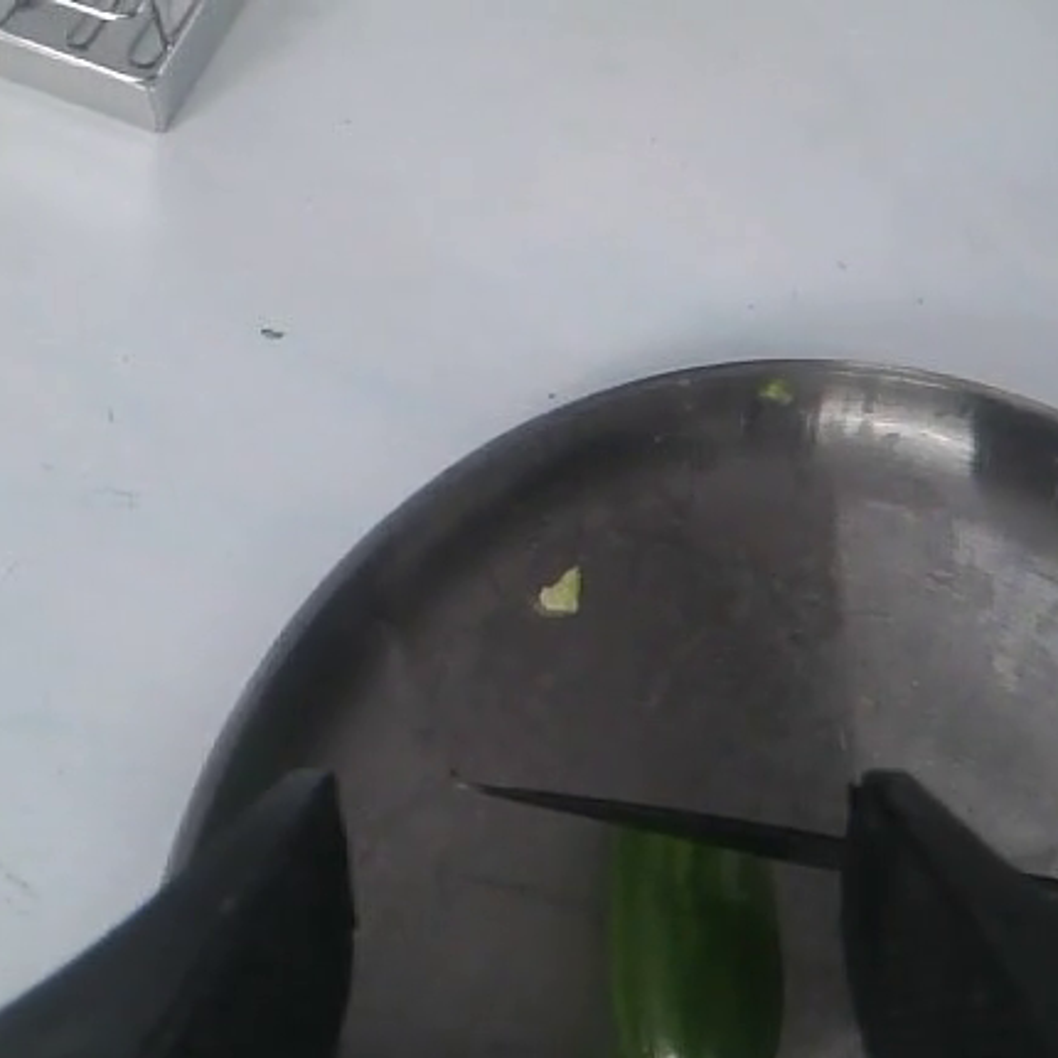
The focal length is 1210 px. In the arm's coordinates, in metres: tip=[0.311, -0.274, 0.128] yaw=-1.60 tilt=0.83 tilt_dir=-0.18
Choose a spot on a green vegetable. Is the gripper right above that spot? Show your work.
Green vegetable: at (692, 982)
Spot straight below the gripper: (492, 988)
Gap right in the picture: about 0.031 m
Gap up in the picture: about -0.001 m
Picture right, in the arm's axes = (cos(yaw), sin(yaw)) = (cos(-1.60), sin(-1.60)) = (-0.029, -1.000)
Picture up, in the arm's axes = (-sin(yaw), cos(yaw)) = (1.000, -0.029)
Move = gap right * picture right + gap up * picture up = 0.031 * (-0.029, -1.000) + (-0.001) * (1.000, -0.029) = (-0.002, -0.031) m
New position = tip + move = (0.311, -0.274) + (-0.002, -0.031) = (0.309, -0.305) m
Length of the move = sqrt((-0.002)^2 + (-0.031)^2) = 0.031 m
Lined up (within 0.02 m)? 0.031 >= 0.02, so no
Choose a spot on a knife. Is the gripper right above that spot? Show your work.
Knife: at (786, 845)
Spot straight below the gripper: (492, 988)
Gap right in the picture: about 0.056 m
Gap up in the picture: about 0.027 m
Picture right, in the arm's axes = (cos(yaw), sin(yaw)) = (cos(-1.60), sin(-1.60)) = (-0.029, -1.000)
Picture up, in the arm's axes = (-sin(yaw), cos(yaw)) = (1.000, -0.029)
Move = gap right * picture right + gap up * picture up = 0.056 * (-0.029, -1.000) + 0.027 * (1.000, -0.029) = (0.025, -0.057) m
New position = tip + move = (0.311, -0.274) + (0.025, -0.057) = (0.336, -0.331) m
Length of the move = sqrt(0.025^2 + (-0.057)^2) = 0.062 m
Lined up (within 0.02 m)? 0.062 >= 0.02, so no
